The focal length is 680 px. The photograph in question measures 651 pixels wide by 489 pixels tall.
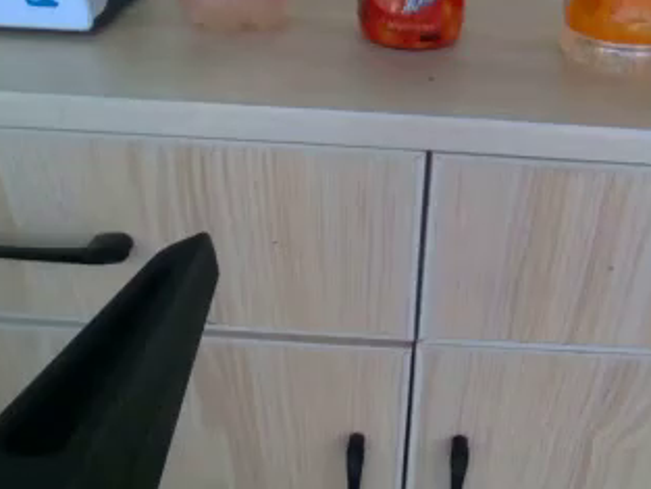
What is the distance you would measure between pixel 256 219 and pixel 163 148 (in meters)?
0.052

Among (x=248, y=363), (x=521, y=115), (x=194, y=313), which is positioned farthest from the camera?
(x=248, y=363)

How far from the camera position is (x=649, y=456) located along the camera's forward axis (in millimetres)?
420

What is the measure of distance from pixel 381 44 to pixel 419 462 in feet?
0.880

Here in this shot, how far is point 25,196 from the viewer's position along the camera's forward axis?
0.340 m

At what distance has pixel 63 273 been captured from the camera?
1.208 feet

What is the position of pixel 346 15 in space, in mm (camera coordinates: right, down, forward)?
(13, -131, 403)

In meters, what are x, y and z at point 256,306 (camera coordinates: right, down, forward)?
(-0.035, 0.034, 0.368)

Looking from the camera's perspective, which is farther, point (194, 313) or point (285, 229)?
point (285, 229)

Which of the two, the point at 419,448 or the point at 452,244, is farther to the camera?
the point at 419,448

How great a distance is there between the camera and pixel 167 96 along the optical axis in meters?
0.320

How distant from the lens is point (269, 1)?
1.224 ft

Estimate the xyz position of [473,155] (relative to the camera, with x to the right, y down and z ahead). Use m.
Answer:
(0.066, -0.040, 0.301)

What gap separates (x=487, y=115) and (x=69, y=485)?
260 mm

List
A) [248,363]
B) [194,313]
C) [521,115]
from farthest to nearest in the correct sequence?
1. [248,363]
2. [521,115]
3. [194,313]

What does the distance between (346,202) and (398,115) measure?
0.156ft

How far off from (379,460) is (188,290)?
366mm

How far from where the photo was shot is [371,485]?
46.9 cm

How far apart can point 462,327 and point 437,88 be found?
0.128 m

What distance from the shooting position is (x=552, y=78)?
1.105 feet

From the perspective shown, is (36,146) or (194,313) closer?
(194,313)

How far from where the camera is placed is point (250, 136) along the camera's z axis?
1.018ft

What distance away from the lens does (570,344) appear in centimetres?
36.3
